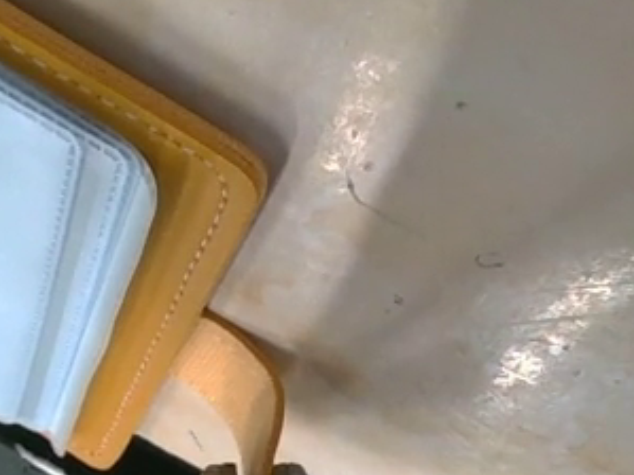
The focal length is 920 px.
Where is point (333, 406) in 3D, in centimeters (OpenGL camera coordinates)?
(0.3, -2.8, -14.8)

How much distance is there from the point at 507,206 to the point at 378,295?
26 millimetres

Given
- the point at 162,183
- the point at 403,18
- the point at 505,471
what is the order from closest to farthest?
the point at 403,18 → the point at 162,183 → the point at 505,471

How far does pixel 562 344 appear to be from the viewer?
0.12 meters

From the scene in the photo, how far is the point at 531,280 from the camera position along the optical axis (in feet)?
0.36

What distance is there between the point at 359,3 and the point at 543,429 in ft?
0.22

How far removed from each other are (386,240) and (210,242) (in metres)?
0.02

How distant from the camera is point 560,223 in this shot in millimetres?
103

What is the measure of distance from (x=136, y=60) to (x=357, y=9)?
0.100 ft

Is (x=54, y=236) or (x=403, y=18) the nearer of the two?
(x=403, y=18)

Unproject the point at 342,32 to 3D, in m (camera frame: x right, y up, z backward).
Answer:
(0.003, 0.021, -0.097)

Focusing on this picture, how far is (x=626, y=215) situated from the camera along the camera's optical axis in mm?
99

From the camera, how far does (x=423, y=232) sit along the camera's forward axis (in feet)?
0.37

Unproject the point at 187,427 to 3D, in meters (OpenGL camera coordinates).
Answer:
(-0.025, -0.037, -0.173)

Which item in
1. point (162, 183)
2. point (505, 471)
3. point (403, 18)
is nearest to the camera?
point (403, 18)

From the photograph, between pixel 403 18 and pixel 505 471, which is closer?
pixel 403 18

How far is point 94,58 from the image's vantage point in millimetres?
110

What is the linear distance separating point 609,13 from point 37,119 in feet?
0.21

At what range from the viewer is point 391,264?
0.389 feet

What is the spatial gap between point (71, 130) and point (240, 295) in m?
0.04

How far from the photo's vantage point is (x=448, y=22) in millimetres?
92

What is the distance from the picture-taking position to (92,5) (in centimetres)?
10.8

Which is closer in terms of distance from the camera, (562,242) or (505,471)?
(562,242)
